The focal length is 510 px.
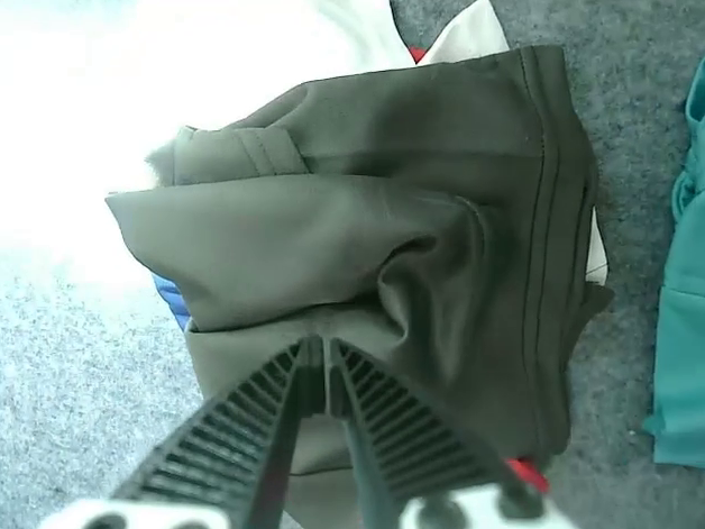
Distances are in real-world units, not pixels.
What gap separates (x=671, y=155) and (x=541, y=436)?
0.155m

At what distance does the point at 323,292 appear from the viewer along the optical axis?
197 mm

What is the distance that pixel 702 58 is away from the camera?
254mm

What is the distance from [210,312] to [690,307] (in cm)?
21.3

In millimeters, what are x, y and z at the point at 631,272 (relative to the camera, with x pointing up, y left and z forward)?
(-4, -142, 259)

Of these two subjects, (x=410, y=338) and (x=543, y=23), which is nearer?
(x=410, y=338)

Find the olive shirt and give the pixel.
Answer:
[423, 219]

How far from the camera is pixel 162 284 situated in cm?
27.3

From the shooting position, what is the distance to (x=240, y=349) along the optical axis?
0.202m

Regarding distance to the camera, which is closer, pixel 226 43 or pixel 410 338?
pixel 410 338

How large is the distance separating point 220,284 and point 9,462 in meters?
0.240

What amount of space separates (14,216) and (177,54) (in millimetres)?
144

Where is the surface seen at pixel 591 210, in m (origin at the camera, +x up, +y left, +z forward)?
(0.023, -0.100, 0.214)

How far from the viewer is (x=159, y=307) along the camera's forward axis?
0.301 metres

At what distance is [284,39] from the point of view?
289 mm

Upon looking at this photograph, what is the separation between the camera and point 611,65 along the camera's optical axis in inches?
10.29

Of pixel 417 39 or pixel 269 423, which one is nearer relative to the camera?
pixel 269 423

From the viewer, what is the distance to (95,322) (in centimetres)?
30.8
